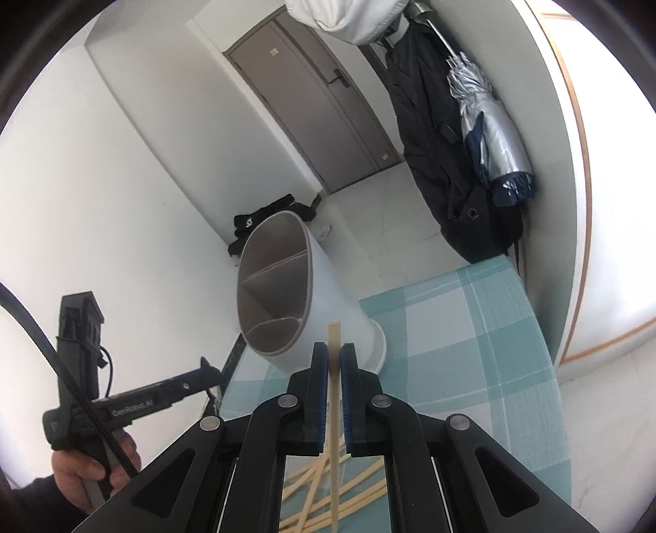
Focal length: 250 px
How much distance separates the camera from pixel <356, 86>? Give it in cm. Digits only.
171.9
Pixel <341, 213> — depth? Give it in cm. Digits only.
194.7
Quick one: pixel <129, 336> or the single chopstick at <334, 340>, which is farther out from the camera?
pixel <129, 336>
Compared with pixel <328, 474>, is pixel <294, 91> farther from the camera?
Yes.
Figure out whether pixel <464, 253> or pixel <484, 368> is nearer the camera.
pixel <484, 368>
